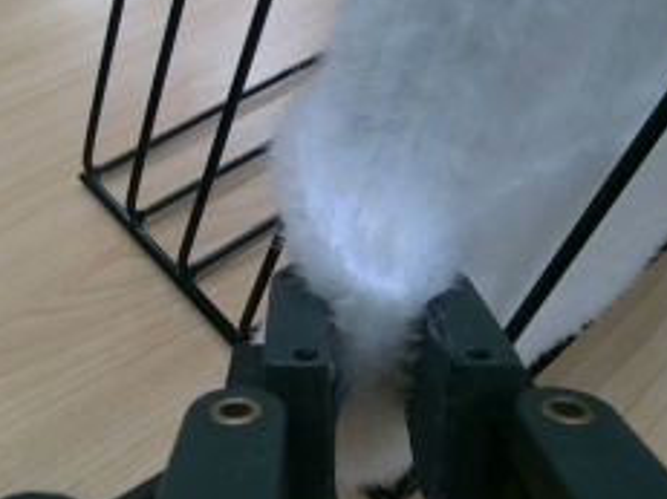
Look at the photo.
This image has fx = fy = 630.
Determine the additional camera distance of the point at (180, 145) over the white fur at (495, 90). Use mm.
About 145 mm.
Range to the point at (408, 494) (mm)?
About 159 mm.
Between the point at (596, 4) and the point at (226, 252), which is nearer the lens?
The point at (596, 4).
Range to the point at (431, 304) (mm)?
About 94 mm.
